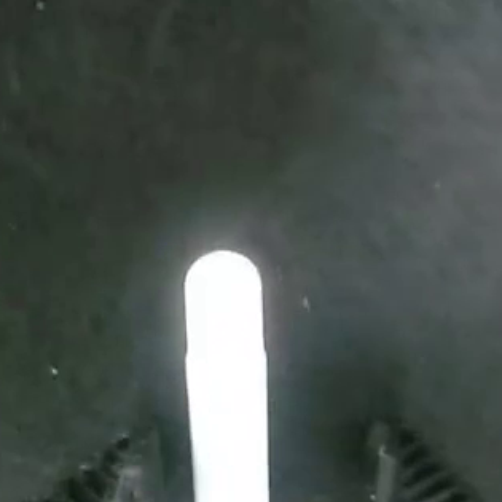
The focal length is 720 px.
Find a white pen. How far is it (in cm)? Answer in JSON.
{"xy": [228, 396], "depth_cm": 12.3}
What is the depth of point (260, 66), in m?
0.105
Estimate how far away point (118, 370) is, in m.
0.120
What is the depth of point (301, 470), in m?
0.128
